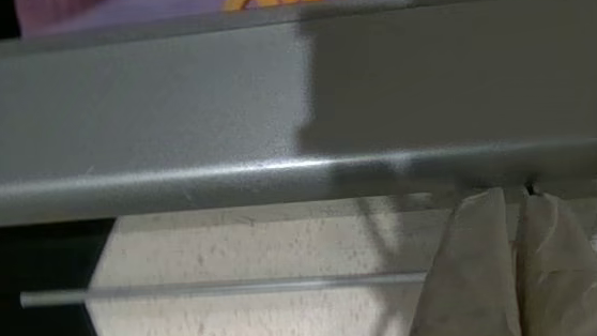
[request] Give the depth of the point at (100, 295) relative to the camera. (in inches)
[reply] About 17.2 inches.
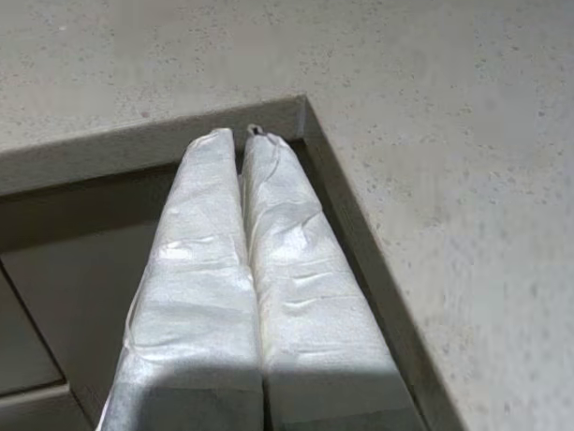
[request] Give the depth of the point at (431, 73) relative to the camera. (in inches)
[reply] About 14.6 inches.
